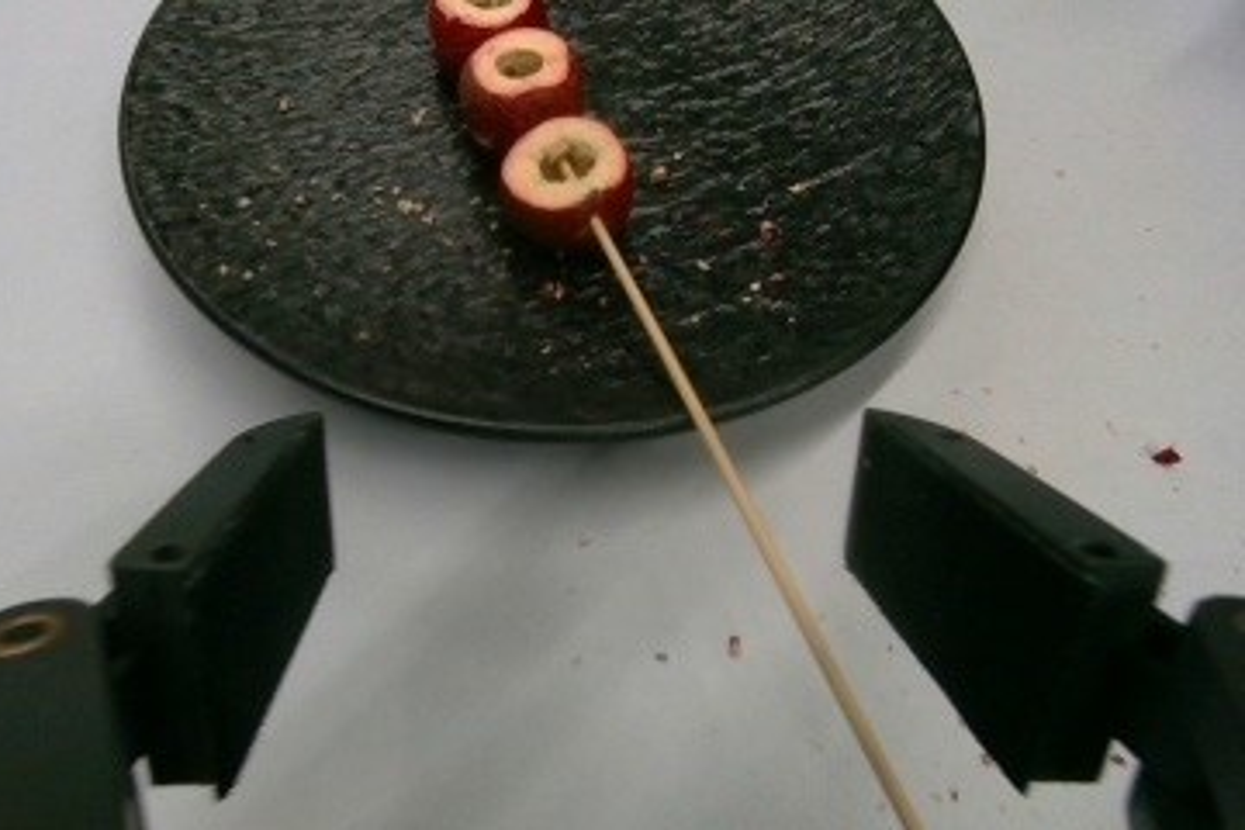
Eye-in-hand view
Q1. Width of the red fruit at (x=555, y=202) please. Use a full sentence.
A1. In reality, the red fruit at (x=555, y=202) is 1.1 inches wide.

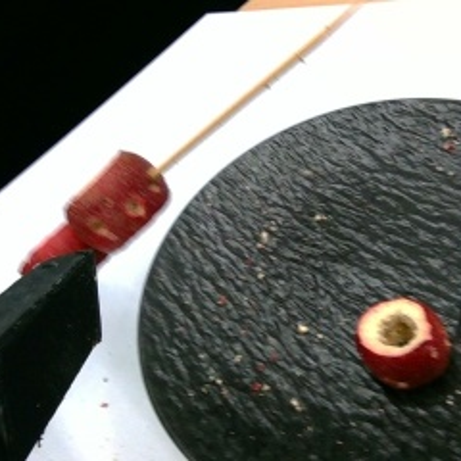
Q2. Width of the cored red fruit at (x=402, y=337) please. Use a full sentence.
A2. In reality, the cored red fruit at (x=402, y=337) is 1.1 inches wide.

